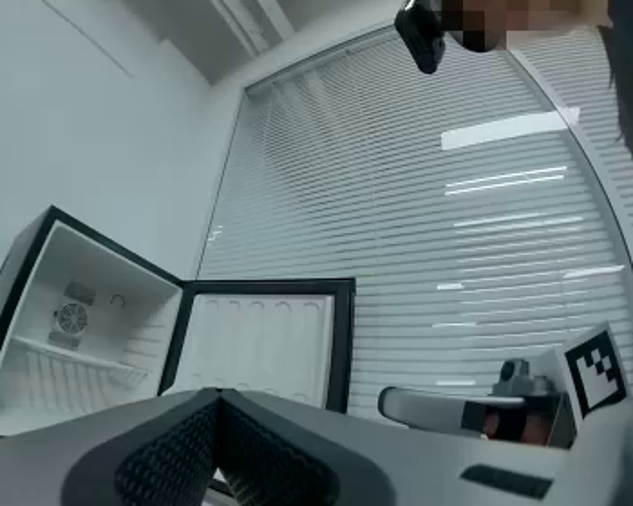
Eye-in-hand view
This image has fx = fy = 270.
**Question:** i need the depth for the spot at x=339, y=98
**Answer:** around 100.7 cm

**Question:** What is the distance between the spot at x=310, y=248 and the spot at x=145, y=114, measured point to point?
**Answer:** around 97.7 cm

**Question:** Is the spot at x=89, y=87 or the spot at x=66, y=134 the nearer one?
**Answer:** the spot at x=66, y=134

